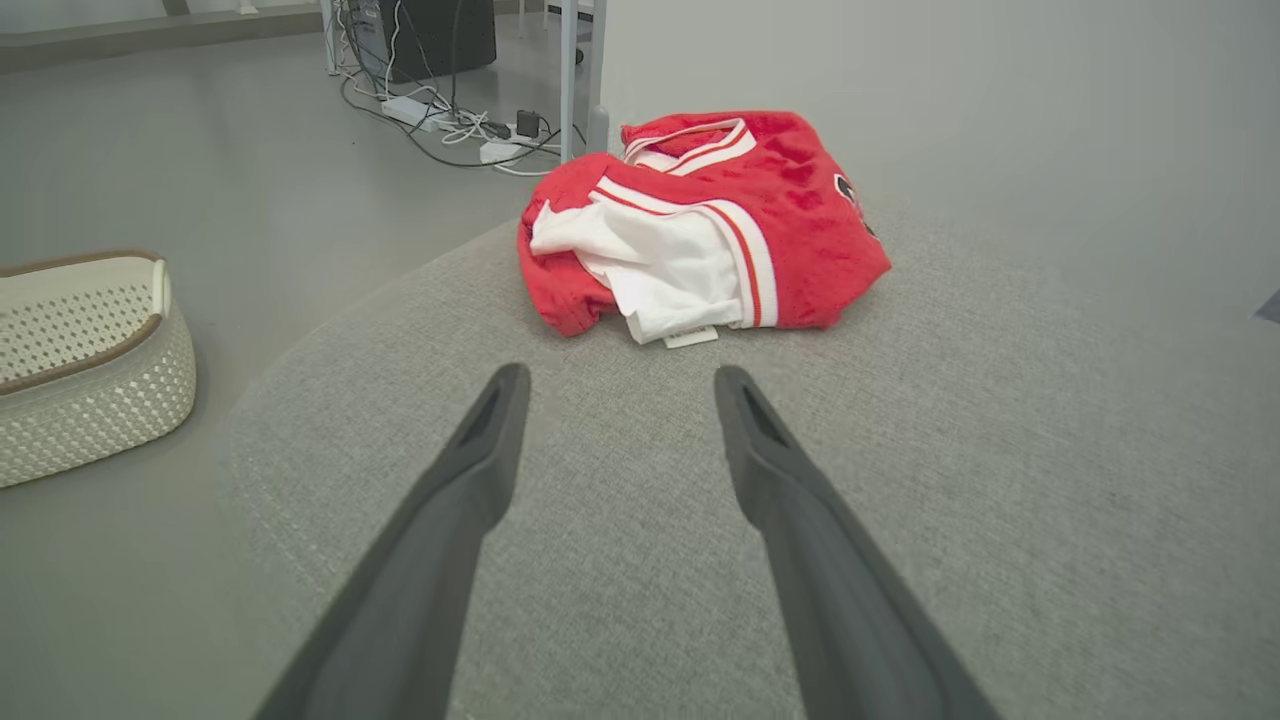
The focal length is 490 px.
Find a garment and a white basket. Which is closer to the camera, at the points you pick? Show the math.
Garment: at (700, 233), depth ≈ 23.0 cm
White basket: at (113, 313), depth ≈ 61.4 cm
Depths: 23.0 < 61.4
Closer: garment
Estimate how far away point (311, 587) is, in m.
0.150
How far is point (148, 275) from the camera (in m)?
0.587
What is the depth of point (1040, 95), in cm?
55.3
